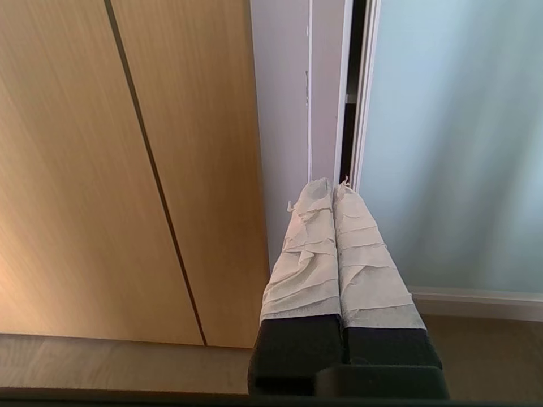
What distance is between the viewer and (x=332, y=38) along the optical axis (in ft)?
1.88

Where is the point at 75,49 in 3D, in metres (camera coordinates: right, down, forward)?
(-0.250, -0.198, 0.487)

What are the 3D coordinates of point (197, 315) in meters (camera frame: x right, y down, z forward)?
(-0.161, 0.249, 0.825)

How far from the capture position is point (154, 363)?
912mm

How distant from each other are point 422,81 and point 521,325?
0.72 m

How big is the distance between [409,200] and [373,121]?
8.16 inches

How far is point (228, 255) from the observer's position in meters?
0.69

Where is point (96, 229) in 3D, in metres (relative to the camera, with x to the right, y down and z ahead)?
(-0.318, 0.048, 0.692)

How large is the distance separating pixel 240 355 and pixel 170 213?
0.46m

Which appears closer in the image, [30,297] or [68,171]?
[68,171]

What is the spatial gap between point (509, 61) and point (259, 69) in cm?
41.1

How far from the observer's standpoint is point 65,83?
1.699ft

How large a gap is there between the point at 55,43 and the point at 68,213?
30.6 centimetres

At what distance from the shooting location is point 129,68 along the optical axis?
1.616 ft

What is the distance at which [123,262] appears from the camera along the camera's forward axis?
740 millimetres

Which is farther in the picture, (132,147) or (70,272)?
(70,272)

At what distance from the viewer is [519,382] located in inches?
30.87

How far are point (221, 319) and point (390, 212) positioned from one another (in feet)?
1.46

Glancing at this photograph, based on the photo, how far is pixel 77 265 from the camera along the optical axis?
0.77m

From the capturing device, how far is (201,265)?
71.8 centimetres
